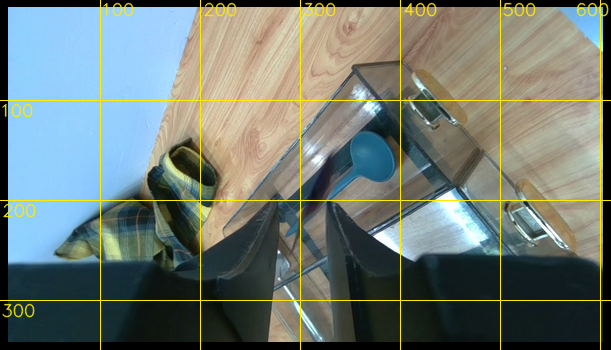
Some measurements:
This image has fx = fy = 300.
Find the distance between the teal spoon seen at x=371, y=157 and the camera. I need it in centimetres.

22.3

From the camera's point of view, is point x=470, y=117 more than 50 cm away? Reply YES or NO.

NO

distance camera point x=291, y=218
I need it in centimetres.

32.8

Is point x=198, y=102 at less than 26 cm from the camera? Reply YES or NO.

NO

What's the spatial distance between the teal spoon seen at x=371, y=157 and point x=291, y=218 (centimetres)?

13.7

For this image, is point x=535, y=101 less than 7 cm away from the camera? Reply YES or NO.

NO

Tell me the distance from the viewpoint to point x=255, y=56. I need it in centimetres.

28.5

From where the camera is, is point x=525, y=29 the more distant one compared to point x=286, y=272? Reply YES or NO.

NO

